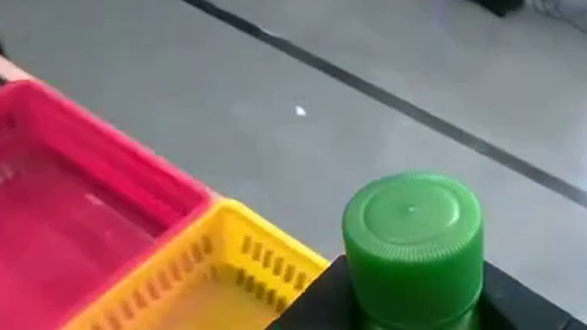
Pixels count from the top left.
<question>Tell me how far into the scene the spot at (496, 260) sits, measured from the camera. [m]</question>
<answer>1.41 metres.</answer>
<question>The spot at (194, 169) further away than the spot at (180, 286)?</question>
<answer>Yes.</answer>
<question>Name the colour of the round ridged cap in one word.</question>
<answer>Green</answer>
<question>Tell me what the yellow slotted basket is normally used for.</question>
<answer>It is normally used for holding and sorting items.</answer>
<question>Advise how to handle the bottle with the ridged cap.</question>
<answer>Grip it firmly and keep it upright.</answer>
<question>closer to camera: the green screw cap at (414, 227) or the spot at (388, 66)?</question>
<answer>The green screw cap at (414, 227).</answer>
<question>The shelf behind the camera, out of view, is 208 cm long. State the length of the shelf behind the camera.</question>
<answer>The shelf behind the camera is 208 cm long.</answer>
